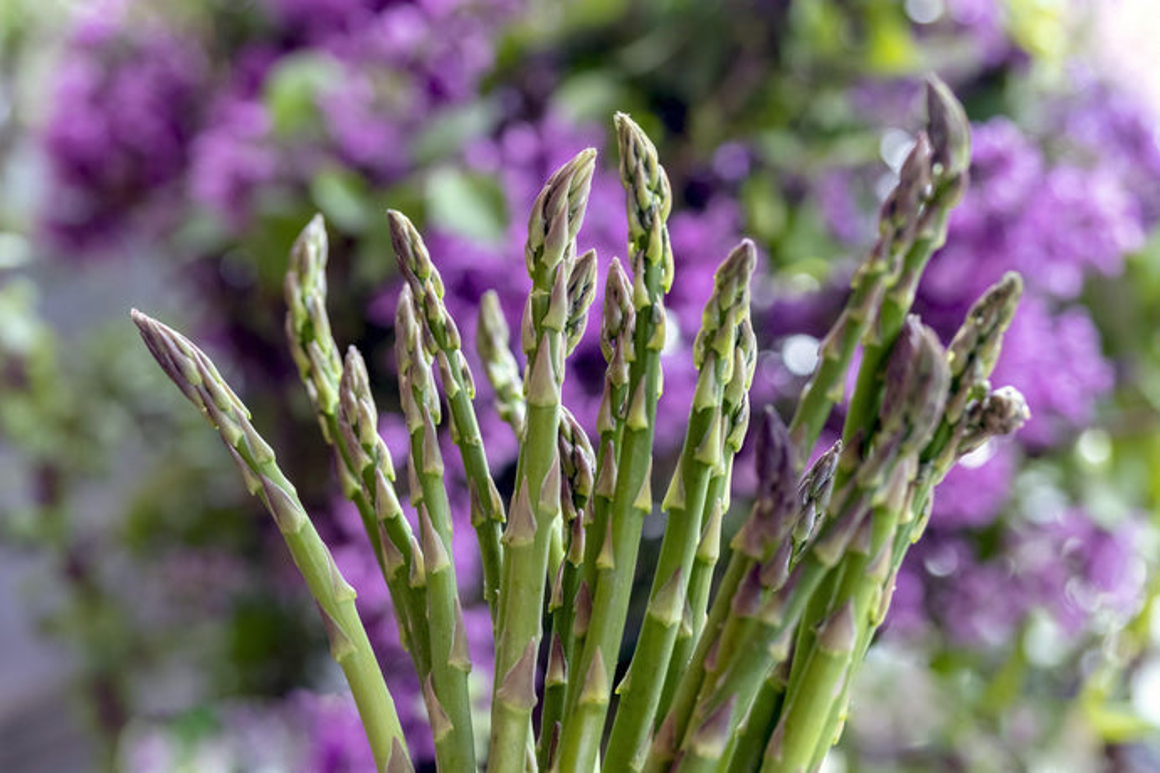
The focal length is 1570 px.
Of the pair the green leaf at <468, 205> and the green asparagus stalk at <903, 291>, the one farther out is the green leaf.
